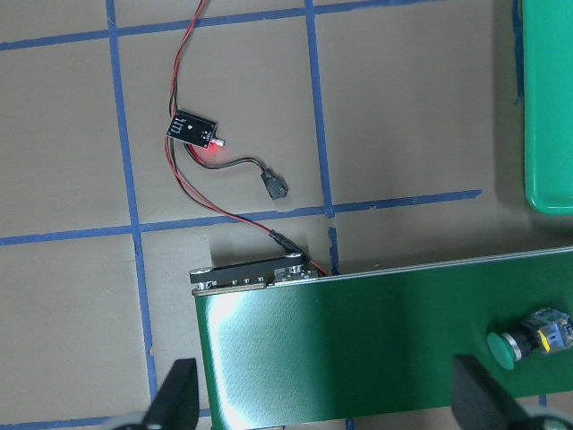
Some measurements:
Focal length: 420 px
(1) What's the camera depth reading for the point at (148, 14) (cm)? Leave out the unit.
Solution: 50.1
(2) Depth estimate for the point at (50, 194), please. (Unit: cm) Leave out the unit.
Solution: 51.3
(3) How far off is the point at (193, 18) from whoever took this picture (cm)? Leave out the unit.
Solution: 49.9
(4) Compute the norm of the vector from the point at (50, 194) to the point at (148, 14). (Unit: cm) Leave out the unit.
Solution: 25.1
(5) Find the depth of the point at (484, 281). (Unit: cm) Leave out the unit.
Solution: 43.5
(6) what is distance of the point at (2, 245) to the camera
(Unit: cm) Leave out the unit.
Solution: 51.7
